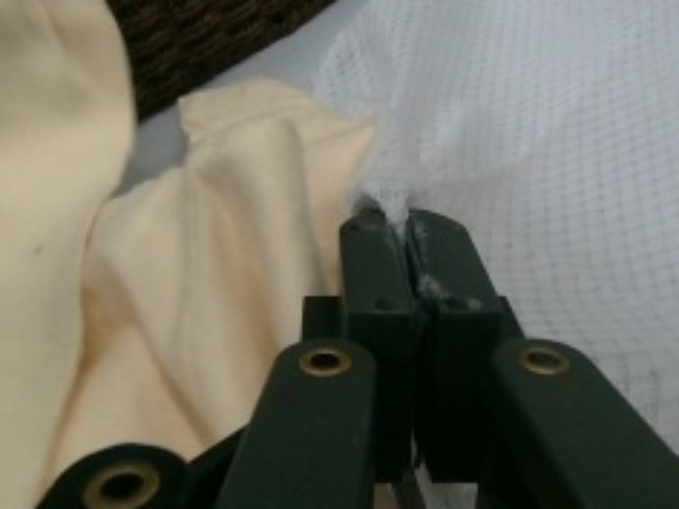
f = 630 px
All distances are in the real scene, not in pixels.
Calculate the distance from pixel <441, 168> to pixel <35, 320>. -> approx. 14.4 cm
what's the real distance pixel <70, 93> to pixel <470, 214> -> approx. 15.1 cm
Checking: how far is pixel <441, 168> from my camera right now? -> approx. 23.0 cm
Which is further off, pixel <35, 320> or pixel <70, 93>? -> pixel <70, 93>
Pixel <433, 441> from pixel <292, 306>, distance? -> approx. 5.8 cm
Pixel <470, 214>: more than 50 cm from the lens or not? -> no
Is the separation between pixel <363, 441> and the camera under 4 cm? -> no
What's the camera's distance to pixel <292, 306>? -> approx. 13.5 cm
